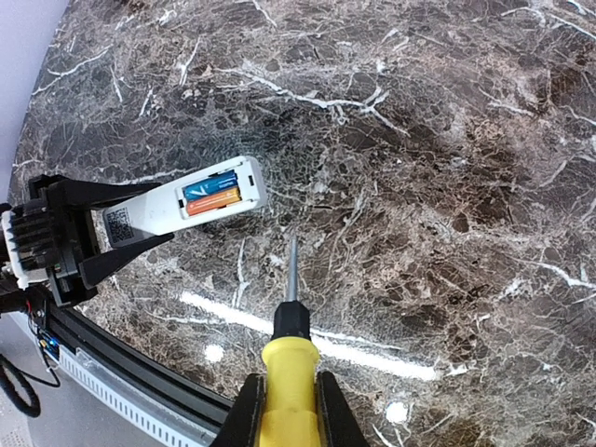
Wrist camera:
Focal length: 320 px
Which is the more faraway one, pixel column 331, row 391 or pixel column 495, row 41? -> Pixel column 495, row 41
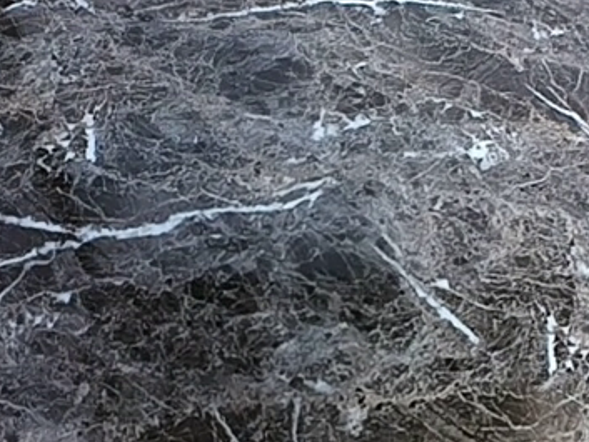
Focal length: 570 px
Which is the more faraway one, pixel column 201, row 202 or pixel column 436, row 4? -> Pixel column 436, row 4
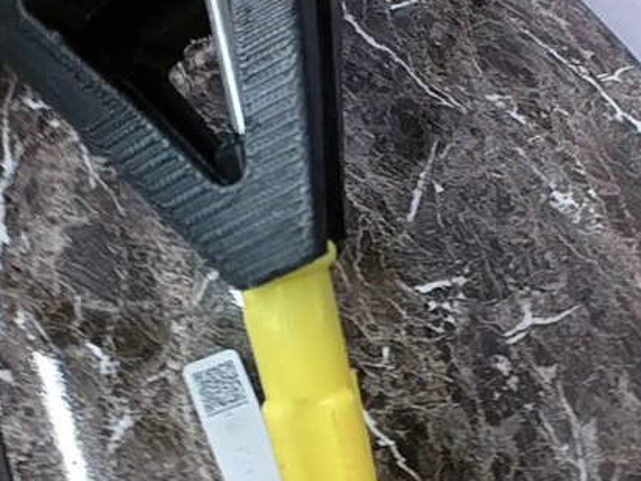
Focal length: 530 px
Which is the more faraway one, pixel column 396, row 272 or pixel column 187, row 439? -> Pixel column 396, row 272
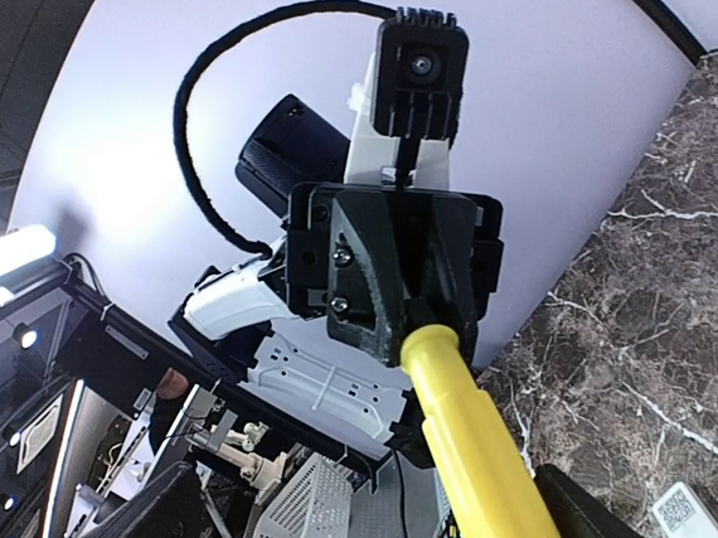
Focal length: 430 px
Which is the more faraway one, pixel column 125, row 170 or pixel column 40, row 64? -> Pixel column 40, row 64
